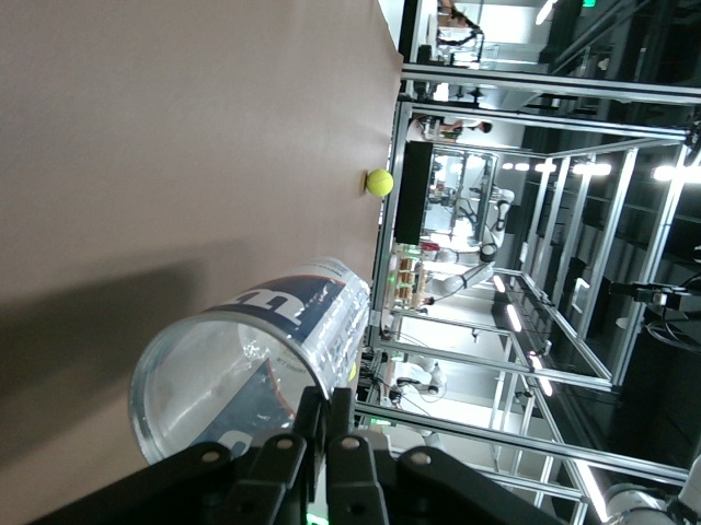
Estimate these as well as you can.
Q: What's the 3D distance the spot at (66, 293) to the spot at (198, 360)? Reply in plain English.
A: It's about 82 mm.
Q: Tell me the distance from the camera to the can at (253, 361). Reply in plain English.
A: About 213 mm.
